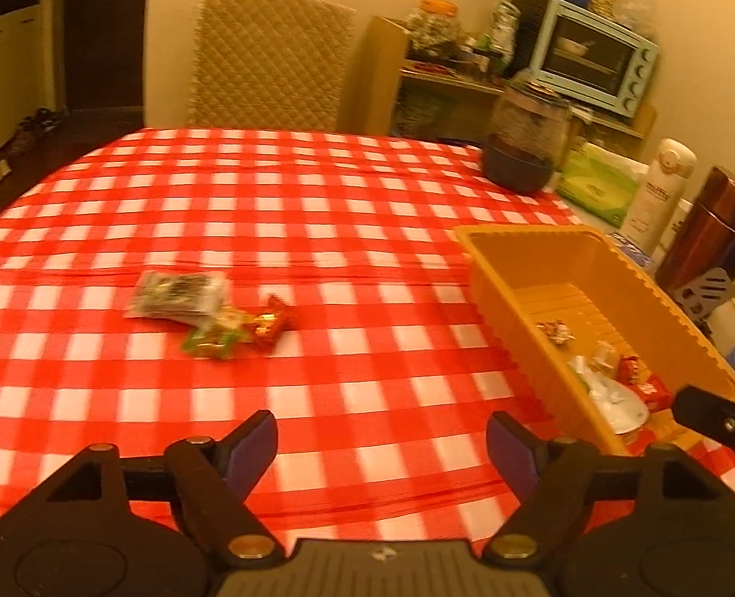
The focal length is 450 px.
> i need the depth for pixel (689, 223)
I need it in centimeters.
49.1 cm.
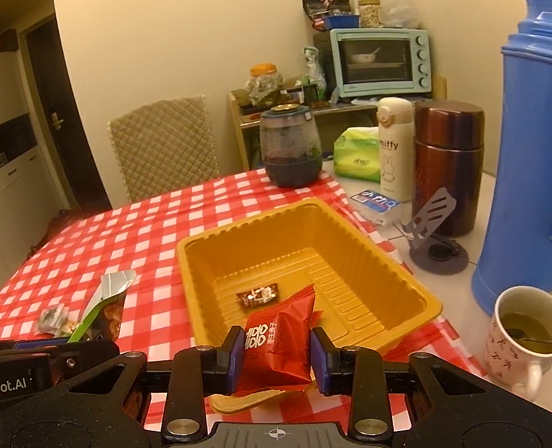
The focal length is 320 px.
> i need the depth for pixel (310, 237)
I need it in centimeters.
47.0 cm.
